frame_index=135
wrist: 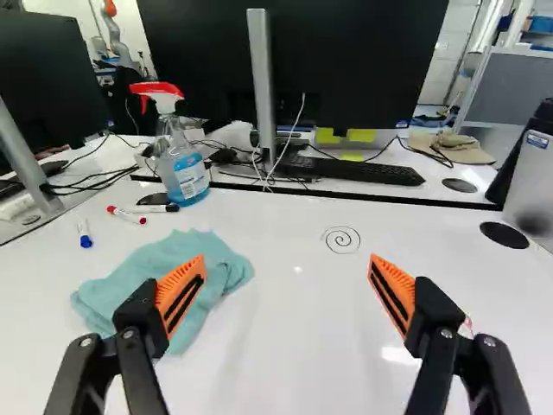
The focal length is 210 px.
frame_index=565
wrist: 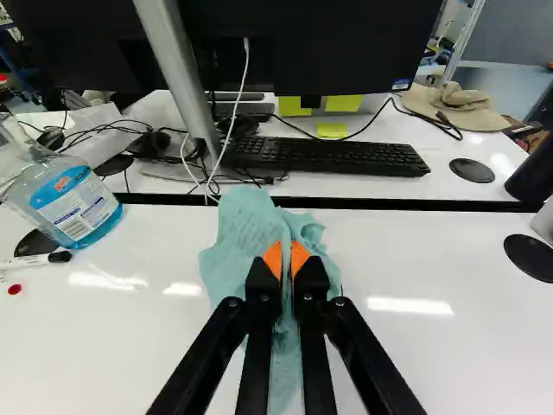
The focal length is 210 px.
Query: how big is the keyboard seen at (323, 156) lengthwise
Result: roughly 42.7 cm
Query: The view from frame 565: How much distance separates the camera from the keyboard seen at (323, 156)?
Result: roughly 44.7 cm
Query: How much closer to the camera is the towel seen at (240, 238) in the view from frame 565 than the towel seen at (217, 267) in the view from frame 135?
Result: 11.2 cm
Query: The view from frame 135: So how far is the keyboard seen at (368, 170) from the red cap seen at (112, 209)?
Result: roughly 68.8 cm
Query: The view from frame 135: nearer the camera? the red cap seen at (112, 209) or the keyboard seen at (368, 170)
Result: the red cap
